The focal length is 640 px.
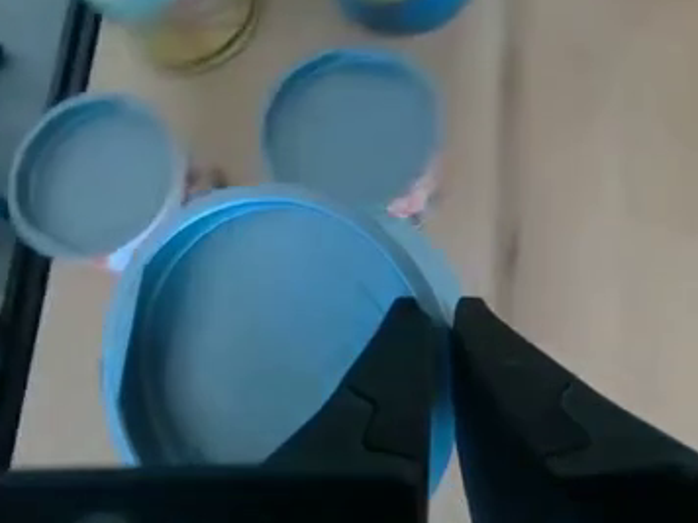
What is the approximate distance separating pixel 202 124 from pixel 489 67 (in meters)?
0.135

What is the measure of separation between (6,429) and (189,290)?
0.844 ft

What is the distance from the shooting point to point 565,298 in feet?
0.955

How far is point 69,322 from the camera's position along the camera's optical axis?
0.294 metres

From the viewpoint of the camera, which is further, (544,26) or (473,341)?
(544,26)

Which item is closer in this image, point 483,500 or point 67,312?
point 483,500

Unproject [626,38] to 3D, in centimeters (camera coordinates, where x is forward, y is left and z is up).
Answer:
(30.8, -14.1, 11.3)

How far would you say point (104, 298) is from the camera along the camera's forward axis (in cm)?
29.3

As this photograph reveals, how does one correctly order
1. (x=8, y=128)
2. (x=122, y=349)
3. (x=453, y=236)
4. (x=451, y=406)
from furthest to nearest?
(x=8, y=128) → (x=453, y=236) → (x=122, y=349) → (x=451, y=406)

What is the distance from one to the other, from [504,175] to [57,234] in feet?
0.652

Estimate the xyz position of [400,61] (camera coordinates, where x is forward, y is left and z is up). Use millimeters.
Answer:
(222, -19, 71)

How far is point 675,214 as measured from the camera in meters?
0.287

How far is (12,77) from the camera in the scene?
4.574ft

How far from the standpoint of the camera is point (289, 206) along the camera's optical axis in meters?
0.116

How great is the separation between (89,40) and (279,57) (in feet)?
0.418

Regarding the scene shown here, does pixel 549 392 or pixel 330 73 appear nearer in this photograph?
pixel 549 392

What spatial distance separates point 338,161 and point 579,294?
138mm

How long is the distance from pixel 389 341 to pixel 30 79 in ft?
5.009

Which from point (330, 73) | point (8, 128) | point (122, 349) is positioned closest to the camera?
point (122, 349)

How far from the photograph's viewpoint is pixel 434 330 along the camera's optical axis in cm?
9.5

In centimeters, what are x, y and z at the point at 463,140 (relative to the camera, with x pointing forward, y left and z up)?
(26.9, -5.0, 5.3)

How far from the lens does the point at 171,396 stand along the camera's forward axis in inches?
4.88

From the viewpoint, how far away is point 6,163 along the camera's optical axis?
135.1cm
